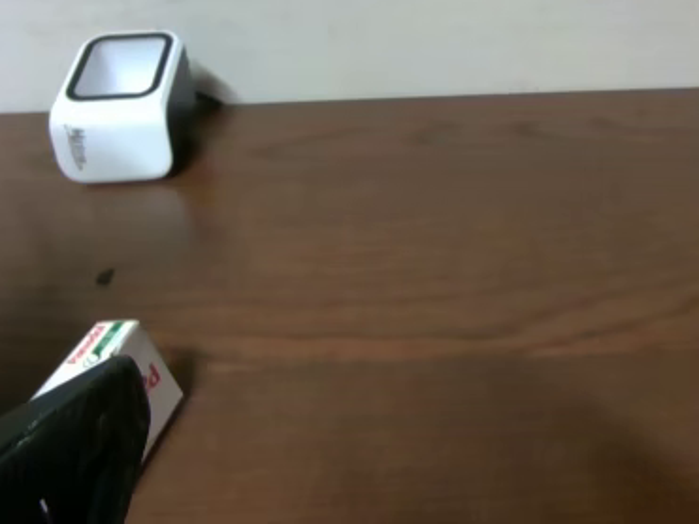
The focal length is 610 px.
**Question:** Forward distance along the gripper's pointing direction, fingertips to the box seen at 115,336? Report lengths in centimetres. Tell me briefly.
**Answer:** Approx. 14.0 cm.

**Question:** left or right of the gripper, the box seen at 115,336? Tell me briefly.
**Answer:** The answer is left.

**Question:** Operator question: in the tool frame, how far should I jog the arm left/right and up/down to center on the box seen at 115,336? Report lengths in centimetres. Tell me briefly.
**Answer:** It's 14.3 cm left and 10.0 cm down.

